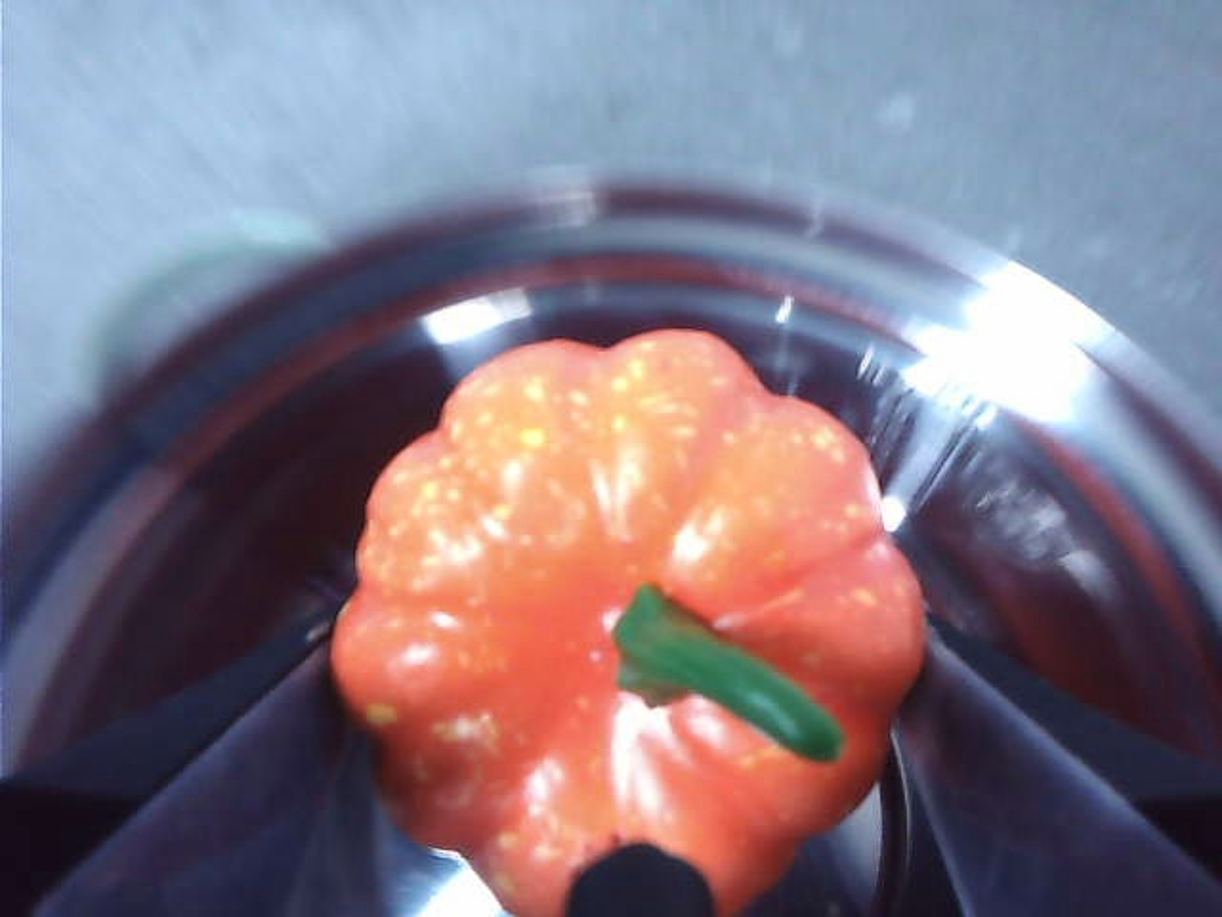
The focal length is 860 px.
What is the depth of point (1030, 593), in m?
0.178
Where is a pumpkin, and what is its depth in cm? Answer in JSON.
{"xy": [631, 602], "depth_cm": 9.6}
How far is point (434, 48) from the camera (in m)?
0.413
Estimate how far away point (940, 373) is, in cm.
17.1
